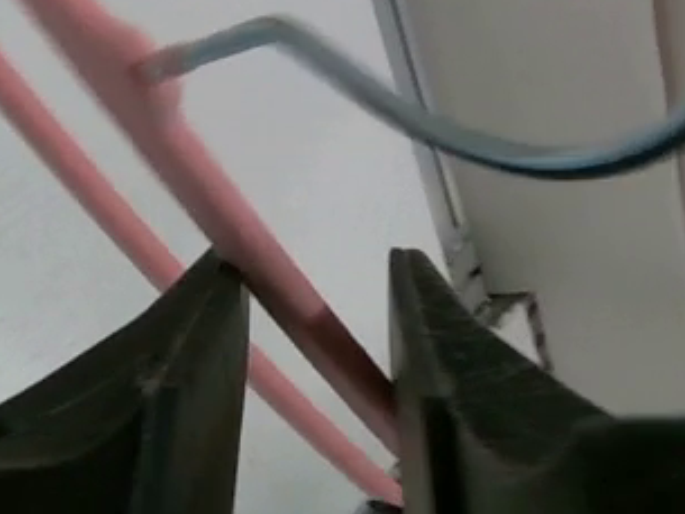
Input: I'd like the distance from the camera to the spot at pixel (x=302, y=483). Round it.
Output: It's about 53 centimeters away.
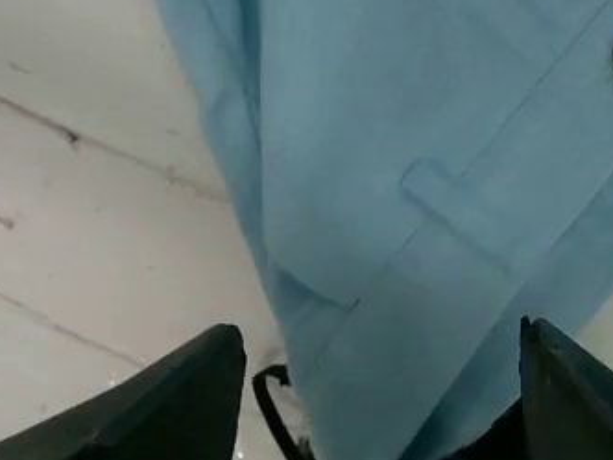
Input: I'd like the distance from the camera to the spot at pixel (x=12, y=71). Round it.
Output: It's about 35 centimeters away.
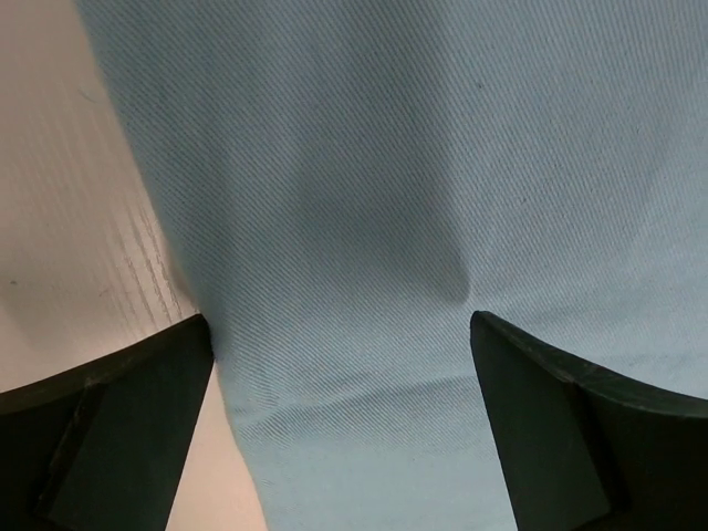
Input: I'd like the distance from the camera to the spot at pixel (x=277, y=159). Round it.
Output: It's about 12 centimeters away.
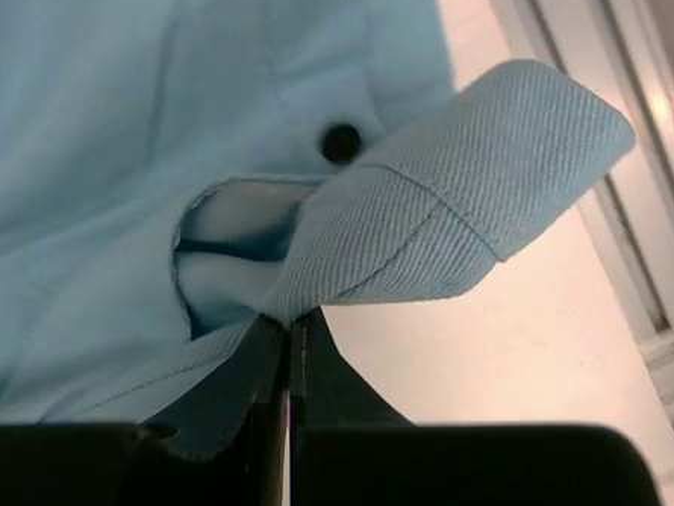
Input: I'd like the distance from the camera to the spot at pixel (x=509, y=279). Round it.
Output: It's about 32 centimeters away.
